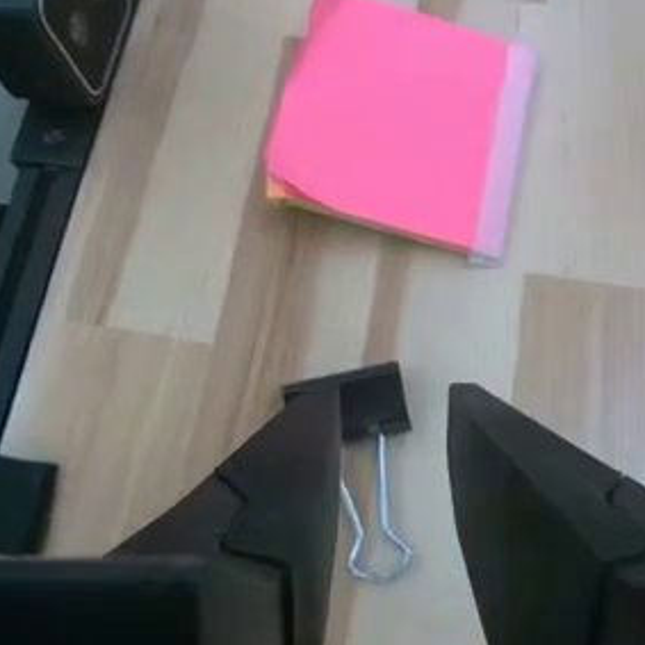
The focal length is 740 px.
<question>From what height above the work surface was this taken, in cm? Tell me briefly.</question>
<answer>The camera is at 20.9 centimetres.</answer>
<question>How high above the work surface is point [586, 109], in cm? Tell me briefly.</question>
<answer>It's 0.0 centimetres up.</answer>
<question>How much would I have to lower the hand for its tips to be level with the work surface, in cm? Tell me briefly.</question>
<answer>The tips are 10.0 centimetres up.</answer>
